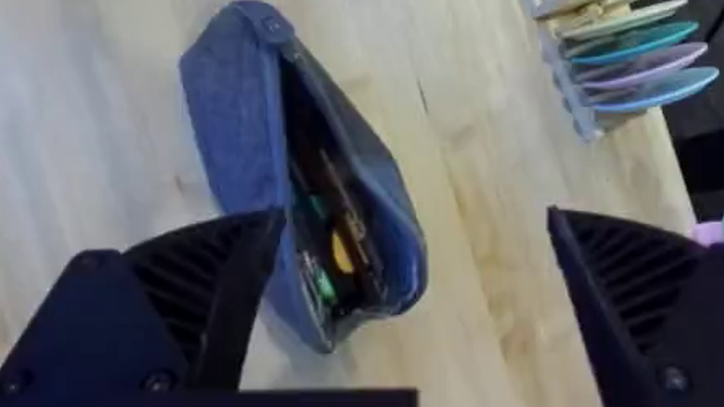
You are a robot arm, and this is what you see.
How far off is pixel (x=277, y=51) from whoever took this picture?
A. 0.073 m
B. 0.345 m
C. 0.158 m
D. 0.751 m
B.
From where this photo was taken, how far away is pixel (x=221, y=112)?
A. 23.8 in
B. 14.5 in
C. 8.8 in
B.
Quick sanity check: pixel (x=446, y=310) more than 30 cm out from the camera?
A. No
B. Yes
B.
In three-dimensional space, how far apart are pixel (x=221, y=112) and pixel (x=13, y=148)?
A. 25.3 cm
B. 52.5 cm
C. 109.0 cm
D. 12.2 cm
D.
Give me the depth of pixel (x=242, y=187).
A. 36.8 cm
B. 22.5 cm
A.
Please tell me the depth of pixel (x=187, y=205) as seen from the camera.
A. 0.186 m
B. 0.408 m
B.
